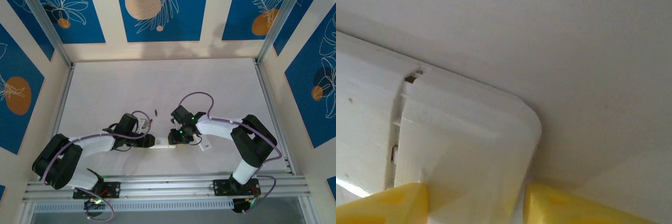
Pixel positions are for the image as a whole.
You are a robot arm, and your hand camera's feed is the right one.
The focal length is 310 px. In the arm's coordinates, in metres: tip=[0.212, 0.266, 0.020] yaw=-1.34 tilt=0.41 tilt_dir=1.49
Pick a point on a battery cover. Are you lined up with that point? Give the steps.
Battery cover: pixel (458, 149)
Spot straight below the gripper: (476, 197)
Offset right in the picture ~ -0.002 m
Offset up in the picture ~ 0.020 m
Picture right, in the arm's axes = (cos(yaw), sin(yaw)) = (cos(-1.34), sin(-1.34)) = (0.229, -0.973)
Picture up, in the arm's axes = (-sin(yaw), cos(yaw)) = (0.973, 0.229)
Move = offset right * picture right + offset up * picture up = -0.002 * (0.229, -0.973) + 0.020 * (0.973, 0.229) = (0.019, 0.007) m
New position = tip + move = (0.212, 0.266) + (0.019, 0.007) = (0.231, 0.273) m
Length of the move = sqrt(0.019**2 + 0.007**2) = 0.02025 m
Lined up (within 0.02 m)? 0.02025 >= 0.02, so no
